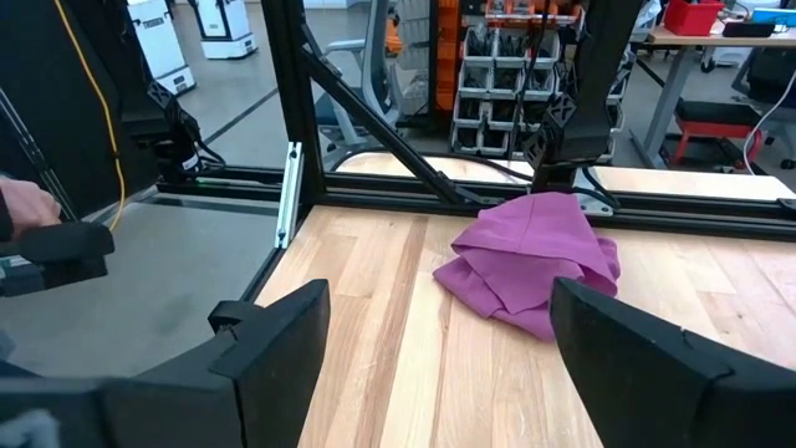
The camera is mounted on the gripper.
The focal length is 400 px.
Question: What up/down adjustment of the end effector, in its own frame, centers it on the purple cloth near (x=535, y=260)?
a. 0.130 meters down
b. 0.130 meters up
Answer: a

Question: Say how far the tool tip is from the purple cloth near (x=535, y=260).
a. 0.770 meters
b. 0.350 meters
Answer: b

